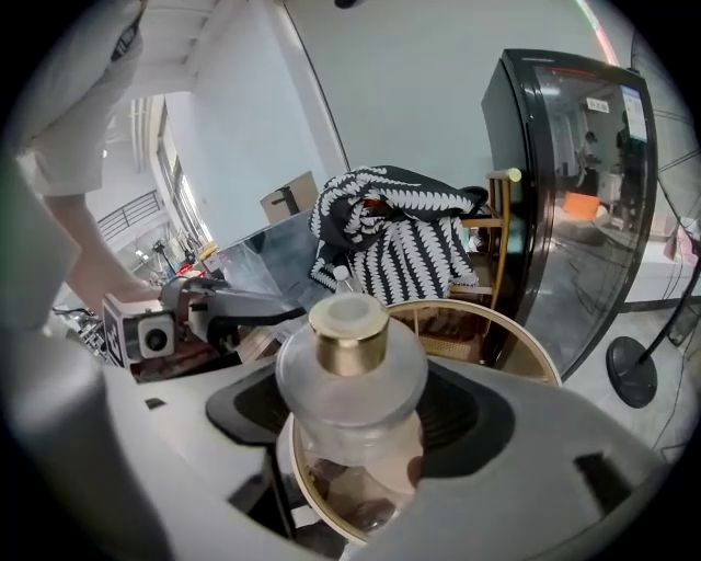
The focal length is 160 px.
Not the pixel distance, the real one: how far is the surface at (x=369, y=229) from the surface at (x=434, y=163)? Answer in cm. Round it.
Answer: 62
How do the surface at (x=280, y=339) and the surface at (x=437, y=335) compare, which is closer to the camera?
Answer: surface at (x=437, y=335)
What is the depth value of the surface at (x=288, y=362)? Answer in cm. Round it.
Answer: 8
